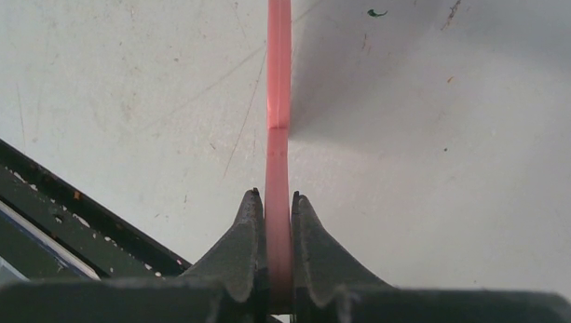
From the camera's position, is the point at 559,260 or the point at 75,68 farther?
the point at 75,68

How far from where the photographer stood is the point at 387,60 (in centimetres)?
25.9

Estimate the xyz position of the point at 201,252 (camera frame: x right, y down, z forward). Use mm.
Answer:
(-74, 81, 357)

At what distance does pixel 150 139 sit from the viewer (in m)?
0.353

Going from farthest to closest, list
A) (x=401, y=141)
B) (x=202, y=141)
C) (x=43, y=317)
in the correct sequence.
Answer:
(x=202, y=141) → (x=401, y=141) → (x=43, y=317)

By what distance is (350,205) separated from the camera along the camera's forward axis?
291 mm

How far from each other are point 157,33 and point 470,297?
336mm

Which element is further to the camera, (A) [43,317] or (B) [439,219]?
(B) [439,219]

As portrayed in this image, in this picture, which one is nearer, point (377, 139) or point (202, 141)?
point (377, 139)

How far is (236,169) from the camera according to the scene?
32.4cm

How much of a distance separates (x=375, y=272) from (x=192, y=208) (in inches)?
6.41

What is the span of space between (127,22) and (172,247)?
0.660 feet

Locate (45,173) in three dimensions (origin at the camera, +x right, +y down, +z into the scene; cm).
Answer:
(-25.9, 1.3, 42.9)

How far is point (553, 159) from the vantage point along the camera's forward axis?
233 millimetres

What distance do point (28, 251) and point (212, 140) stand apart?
0.954ft

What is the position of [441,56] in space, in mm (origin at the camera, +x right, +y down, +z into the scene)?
(96, -65, 245)

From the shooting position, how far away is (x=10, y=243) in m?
0.463

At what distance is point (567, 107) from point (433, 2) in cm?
9.8

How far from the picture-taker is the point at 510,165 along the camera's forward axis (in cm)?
24.3

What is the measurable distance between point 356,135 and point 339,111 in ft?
0.067

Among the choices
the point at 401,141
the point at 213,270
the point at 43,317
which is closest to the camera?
the point at 43,317

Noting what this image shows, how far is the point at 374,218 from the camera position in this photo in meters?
0.285

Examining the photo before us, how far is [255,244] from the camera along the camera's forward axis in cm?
9.8
